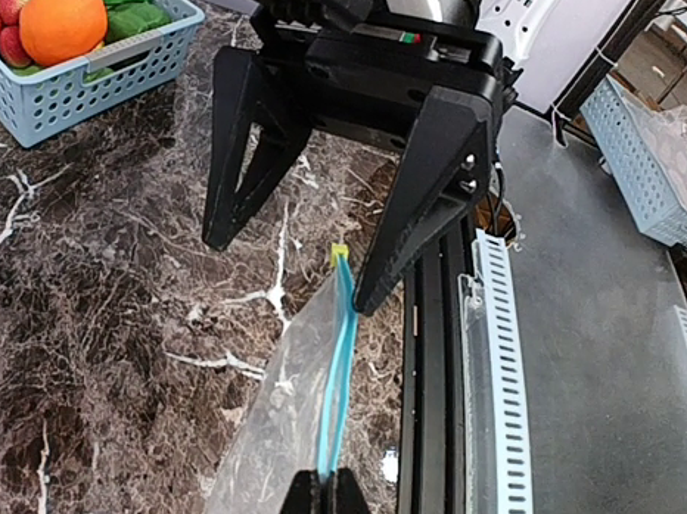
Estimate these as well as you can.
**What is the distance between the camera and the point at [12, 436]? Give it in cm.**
25.1

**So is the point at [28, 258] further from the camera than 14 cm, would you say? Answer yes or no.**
yes

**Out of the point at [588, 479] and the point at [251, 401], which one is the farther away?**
point at [588, 479]

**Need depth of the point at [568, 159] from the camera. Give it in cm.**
73.4

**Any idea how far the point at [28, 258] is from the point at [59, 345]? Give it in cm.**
7.4

